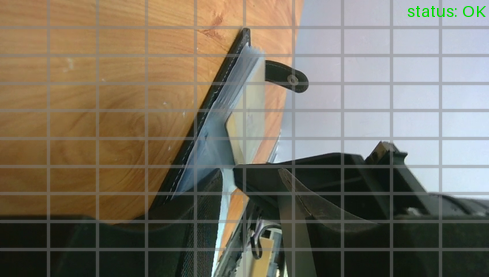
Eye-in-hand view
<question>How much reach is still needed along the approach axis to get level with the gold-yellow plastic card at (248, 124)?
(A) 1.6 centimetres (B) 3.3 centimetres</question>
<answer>B</answer>
